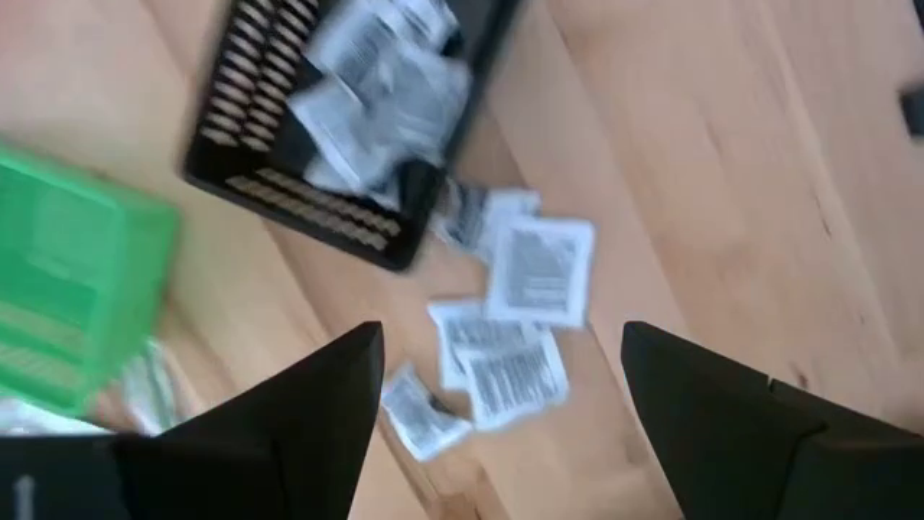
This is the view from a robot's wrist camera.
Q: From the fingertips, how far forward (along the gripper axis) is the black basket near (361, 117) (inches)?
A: 5.3 inches
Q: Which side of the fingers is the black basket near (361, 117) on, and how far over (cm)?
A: left 6.0 centimetres
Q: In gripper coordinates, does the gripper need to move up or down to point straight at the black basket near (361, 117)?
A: up
